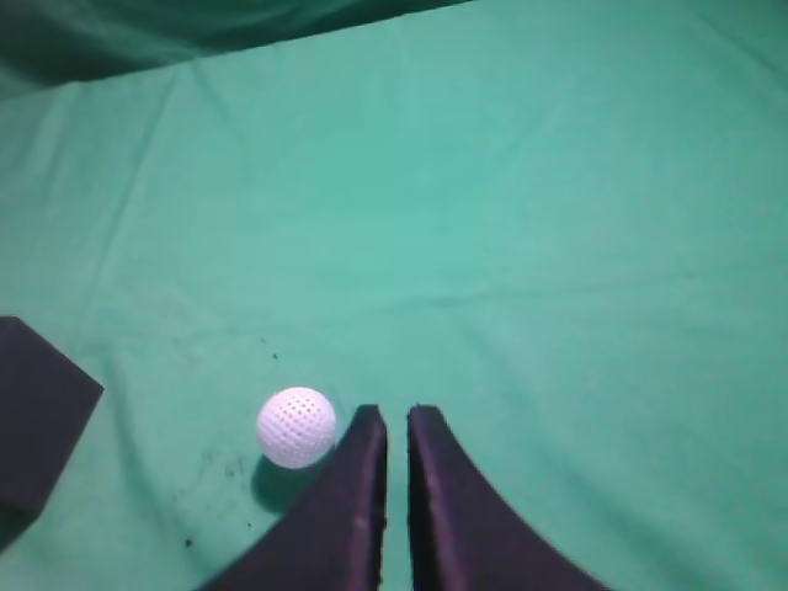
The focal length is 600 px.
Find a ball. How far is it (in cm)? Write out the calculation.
Position in the image: (297, 426)
Opposite edges: (267, 456), (325, 398)
Span in the image = √((325 - 267)² + (456 - 398)²) = 82 px
Actual span ≈ 3.9 cm
Depth = focal length · actual span / span in the image = 600 · 3.9 / 82 = 28.5 cm
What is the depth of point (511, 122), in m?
0.455
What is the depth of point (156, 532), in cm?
30.7
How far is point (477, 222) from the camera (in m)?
0.398
